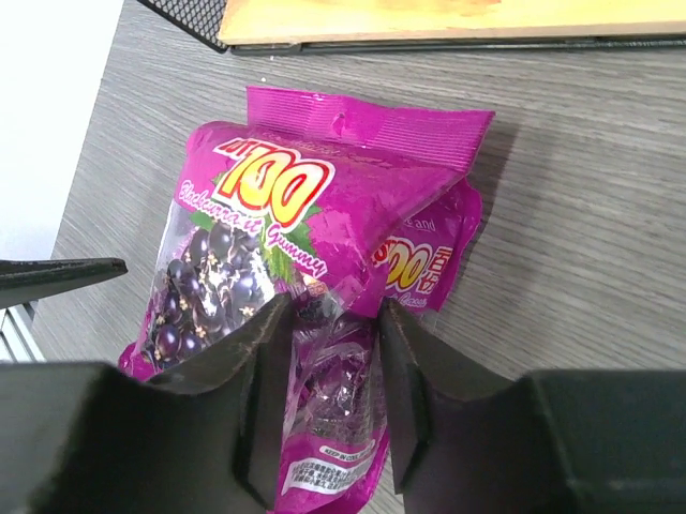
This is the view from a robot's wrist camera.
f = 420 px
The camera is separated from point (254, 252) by 152mm.
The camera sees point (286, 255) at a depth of 140mm.
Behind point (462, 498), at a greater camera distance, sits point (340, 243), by 68mm.
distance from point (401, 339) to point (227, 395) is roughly 49mm
